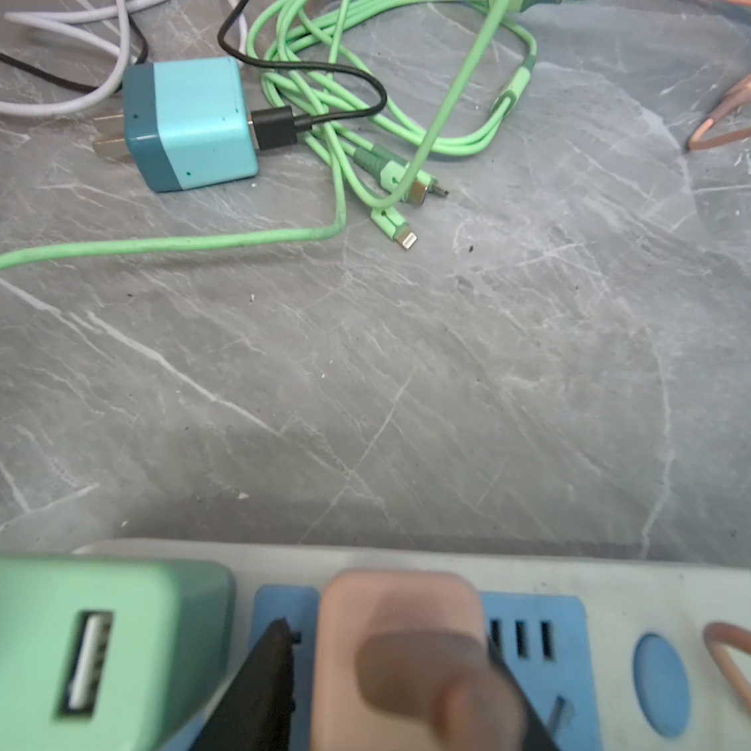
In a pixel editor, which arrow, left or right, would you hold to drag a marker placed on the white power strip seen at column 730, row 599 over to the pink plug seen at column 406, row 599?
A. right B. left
B
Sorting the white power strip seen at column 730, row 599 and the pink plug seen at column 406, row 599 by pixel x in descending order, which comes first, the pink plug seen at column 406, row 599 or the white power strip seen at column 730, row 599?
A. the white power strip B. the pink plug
A
